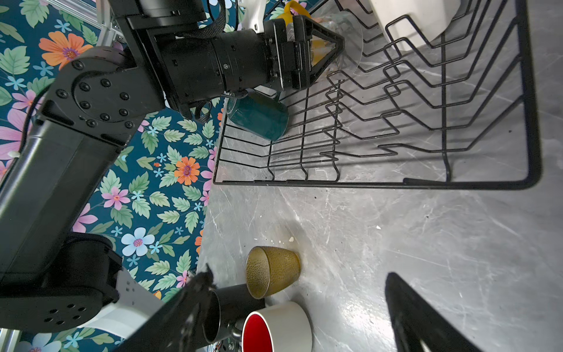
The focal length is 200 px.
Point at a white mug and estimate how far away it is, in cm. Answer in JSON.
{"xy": [276, 330], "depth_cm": 27.6}
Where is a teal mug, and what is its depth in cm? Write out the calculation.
Position in the image: (257, 113)
Endpoints: (226, 111), (288, 118)
Apparent span = sqrt((288 - 226)^2 + (118 - 111)^2) = 62 px
Actual span ≈ 12.8 cm
Depth = focal length * actual span / apparent span = 200 * 12.8 / 62 = 41.3 cm
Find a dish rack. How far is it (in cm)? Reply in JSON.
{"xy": [429, 120], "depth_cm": 25.0}
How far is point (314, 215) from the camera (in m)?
0.36
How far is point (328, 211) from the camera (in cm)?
33.6
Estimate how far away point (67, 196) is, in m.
0.19
